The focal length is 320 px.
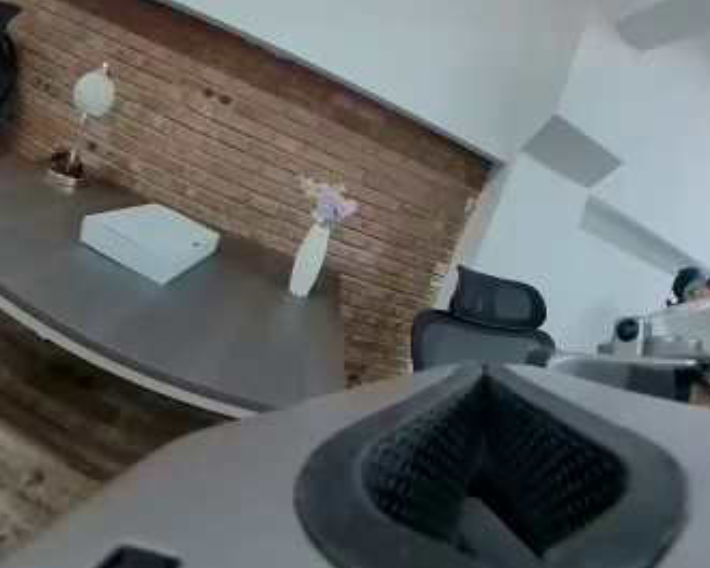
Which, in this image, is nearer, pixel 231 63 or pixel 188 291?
pixel 188 291

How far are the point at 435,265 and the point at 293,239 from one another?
59.2 cm

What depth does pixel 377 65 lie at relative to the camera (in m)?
0.99

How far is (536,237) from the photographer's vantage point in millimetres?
1156

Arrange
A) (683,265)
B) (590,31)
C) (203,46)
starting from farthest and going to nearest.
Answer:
(683,265)
(203,46)
(590,31)

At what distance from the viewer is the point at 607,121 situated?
861 millimetres

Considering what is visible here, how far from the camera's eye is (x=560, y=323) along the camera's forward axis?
1.52 meters

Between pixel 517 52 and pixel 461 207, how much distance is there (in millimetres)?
709

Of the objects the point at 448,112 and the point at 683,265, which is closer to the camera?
the point at 448,112

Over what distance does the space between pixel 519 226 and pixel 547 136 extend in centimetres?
37.6

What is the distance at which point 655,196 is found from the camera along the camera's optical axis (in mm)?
1152

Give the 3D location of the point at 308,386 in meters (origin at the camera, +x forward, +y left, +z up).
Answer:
(0.658, 0.091, -0.193)

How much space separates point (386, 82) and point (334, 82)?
0.23 m

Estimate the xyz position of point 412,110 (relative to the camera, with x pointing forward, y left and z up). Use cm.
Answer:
(104.8, -17.2, 61.1)

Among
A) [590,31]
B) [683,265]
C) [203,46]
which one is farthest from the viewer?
[683,265]

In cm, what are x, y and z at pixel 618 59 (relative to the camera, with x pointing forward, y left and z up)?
(77.7, -97.9, 87.0)

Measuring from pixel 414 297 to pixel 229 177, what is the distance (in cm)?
88.4

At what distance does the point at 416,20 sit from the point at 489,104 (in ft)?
1.41

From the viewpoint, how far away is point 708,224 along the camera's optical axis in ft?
4.04

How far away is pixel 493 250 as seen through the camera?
1.17 metres

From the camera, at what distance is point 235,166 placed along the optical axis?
1229 mm

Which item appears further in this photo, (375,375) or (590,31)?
(375,375)

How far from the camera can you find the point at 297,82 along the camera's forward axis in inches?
44.65
